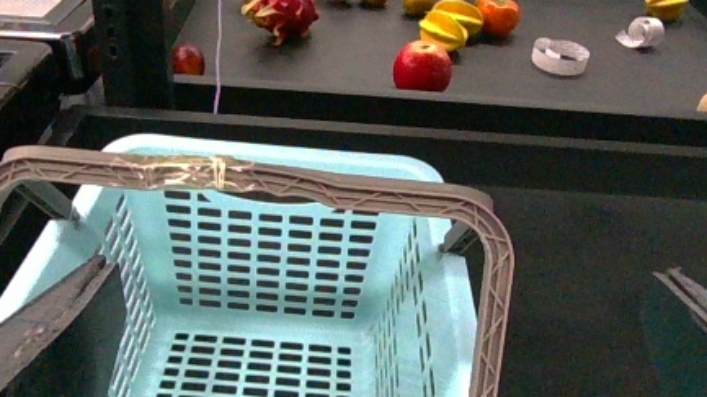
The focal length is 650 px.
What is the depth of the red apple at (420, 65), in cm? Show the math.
True size ~ 9.2 cm
Edge pixels: (394, 65), (451, 65)
Size in pixels = 451 - 394 = 57 px
Distance from the camera = focal length * true size / size in pixels = 650 * 9.2 / 57 = 104.9 cm
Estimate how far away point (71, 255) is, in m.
0.458
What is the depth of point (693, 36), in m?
1.411
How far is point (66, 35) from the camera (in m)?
0.814
